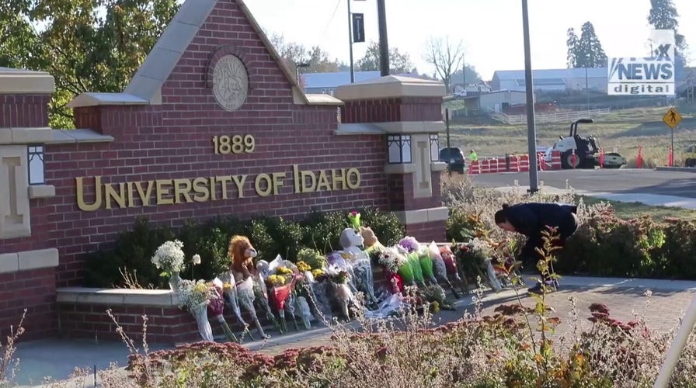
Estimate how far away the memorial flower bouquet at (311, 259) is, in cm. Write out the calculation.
Opposite edges: (299, 250), (324, 266)
Actual span ≈ 33.4 cm
Apparent span = √((324 − 299)² + (266 − 250)²) = 30 px
Focal length ≈ 1090 px
Depth = focal length × actual span / apparent span = 1090 × 33.4 / 30 = 1213.5 cm
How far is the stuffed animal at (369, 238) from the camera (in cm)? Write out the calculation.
Opposite edges: (363, 226), (369, 247)
Actual span ≈ 26.9 cm
Apparent span = √((369 − 363)² + (247 − 226)²) = 22 px
Depth = focal length × actual span / apparent span = 1090 × 26.9 / 22 = 1332.8 cm
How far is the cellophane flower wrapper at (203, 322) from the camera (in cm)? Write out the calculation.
Opposite edges: (202, 303), (210, 341)
Actual span ≈ 39.1 cm
Apparent span = √((210 − 202)² + (341 − 303)²) = 39 px
Depth = focal length × actual span / apparent span = 1090 × 39.1 / 39 = 1092.8 cm
